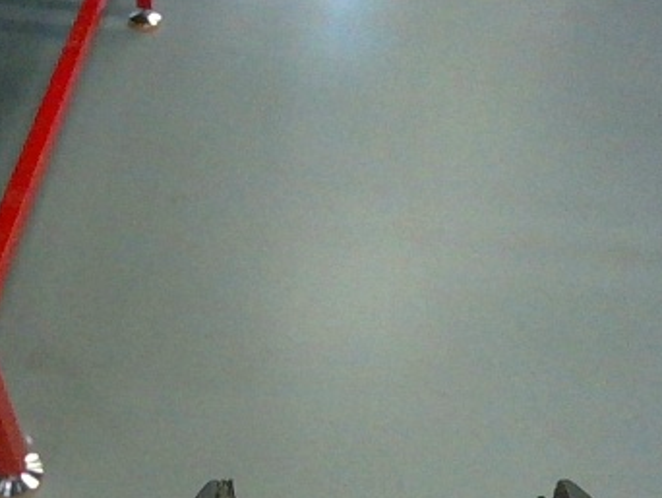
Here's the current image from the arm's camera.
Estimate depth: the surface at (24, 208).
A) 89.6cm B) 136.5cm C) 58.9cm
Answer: B
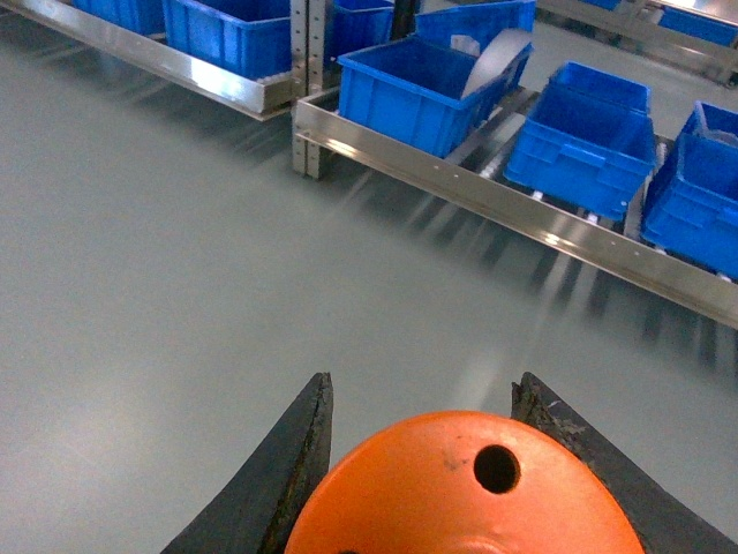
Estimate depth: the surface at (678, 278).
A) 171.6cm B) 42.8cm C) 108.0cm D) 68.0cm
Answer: C
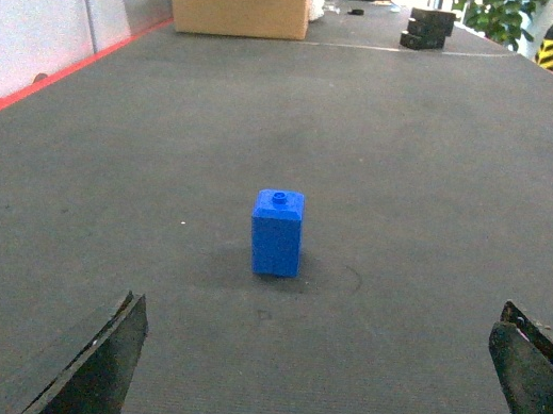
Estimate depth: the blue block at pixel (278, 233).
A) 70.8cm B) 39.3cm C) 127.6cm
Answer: B
